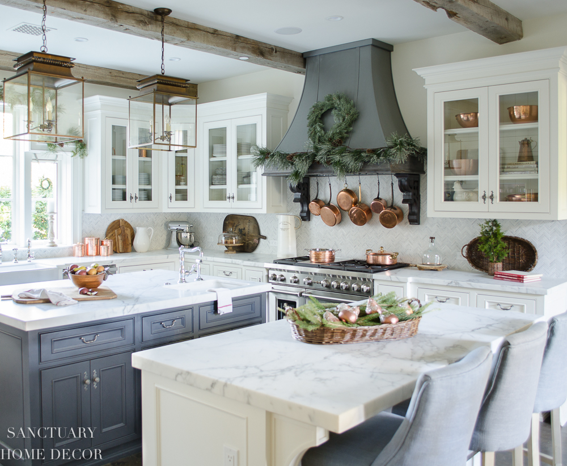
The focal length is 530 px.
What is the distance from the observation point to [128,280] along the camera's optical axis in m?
3.82

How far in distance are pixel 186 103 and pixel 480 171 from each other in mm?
2192

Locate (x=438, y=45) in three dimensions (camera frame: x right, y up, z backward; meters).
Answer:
(1.30, 1.58, -4.48)

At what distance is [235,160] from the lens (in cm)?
554

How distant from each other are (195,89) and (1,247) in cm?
275

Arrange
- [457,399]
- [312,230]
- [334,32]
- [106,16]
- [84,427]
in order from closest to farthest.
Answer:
[457,399]
[84,427]
[106,16]
[334,32]
[312,230]

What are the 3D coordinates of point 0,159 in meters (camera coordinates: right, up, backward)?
(-2.79, 0.73, -5.25)

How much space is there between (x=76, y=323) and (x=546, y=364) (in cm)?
225

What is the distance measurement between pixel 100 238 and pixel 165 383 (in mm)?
4280

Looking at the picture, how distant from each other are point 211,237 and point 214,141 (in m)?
1.24

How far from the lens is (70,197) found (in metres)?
5.67

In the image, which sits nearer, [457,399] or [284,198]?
[457,399]

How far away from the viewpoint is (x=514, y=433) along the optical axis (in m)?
1.95

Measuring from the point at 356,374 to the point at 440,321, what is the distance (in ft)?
3.17

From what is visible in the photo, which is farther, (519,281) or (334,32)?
(334,32)

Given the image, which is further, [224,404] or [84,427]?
[84,427]

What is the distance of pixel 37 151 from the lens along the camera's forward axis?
541 cm

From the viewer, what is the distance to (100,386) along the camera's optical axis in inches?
115

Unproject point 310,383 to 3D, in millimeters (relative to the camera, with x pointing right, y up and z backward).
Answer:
(86, -472, -1668)

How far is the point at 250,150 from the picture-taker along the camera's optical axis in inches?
213

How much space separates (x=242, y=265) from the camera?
5.24m

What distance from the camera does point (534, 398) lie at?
79.4 inches

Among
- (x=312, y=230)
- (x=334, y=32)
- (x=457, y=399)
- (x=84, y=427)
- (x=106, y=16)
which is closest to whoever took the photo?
(x=457, y=399)
